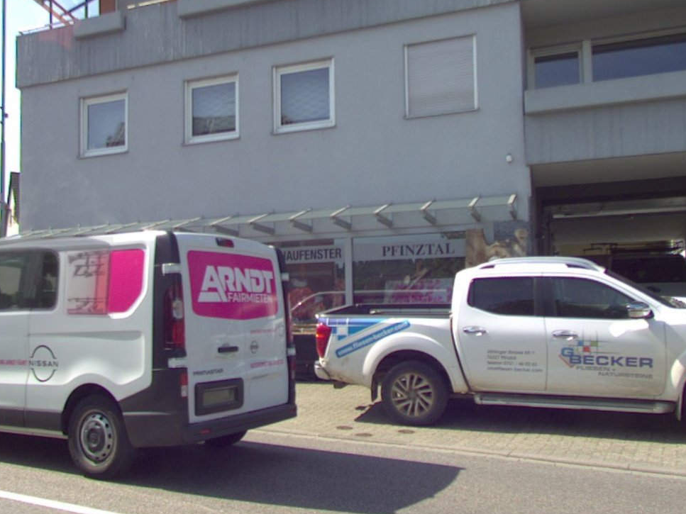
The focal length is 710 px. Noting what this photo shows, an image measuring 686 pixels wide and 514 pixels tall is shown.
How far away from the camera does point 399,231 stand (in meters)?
12.2

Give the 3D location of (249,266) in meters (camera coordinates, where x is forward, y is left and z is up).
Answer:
(4.89, 0.66, -0.07)

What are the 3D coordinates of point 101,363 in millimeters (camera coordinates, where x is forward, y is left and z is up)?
(5358, 1900, -810)

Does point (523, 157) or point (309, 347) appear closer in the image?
point (309, 347)

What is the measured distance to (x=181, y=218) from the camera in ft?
44.1

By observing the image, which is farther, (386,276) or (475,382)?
(475,382)

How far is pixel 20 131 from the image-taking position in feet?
47.6

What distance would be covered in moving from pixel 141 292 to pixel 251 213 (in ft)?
25.7

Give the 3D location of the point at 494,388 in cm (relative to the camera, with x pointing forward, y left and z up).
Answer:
(791, -162, -139)

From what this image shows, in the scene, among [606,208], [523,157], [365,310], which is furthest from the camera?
[606,208]

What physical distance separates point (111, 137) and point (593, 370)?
35.4 feet

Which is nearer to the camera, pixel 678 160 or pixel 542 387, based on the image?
pixel 542 387

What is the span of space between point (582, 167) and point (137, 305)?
8.81 m

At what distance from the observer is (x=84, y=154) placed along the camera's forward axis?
14290mm

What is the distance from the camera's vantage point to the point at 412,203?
40.0ft

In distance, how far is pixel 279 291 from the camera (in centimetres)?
476

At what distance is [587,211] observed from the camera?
1519cm

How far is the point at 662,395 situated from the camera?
290 inches

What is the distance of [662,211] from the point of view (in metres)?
15.3

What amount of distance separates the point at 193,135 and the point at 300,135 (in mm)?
2275

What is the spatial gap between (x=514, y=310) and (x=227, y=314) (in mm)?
4070

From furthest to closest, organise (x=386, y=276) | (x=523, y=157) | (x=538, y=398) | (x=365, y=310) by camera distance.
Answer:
(x=523, y=157) > (x=538, y=398) > (x=386, y=276) > (x=365, y=310)

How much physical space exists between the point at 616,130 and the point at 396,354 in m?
6.82
